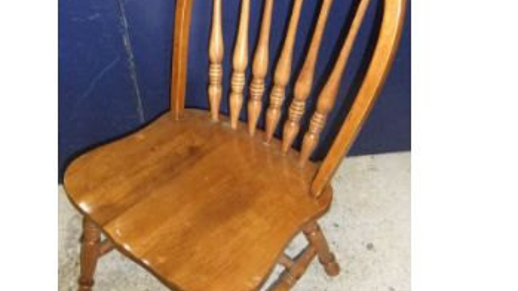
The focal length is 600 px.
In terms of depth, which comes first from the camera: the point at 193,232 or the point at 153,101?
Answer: The point at 193,232
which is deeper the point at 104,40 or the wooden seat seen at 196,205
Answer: The point at 104,40
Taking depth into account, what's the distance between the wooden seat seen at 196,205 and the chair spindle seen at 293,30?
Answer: 0.41 m
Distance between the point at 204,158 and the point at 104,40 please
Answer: 0.49 m
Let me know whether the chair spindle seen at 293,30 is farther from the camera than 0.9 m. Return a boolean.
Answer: True
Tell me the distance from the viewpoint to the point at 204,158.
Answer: 1.33 m
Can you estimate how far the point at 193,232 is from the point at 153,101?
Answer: 0.69 m
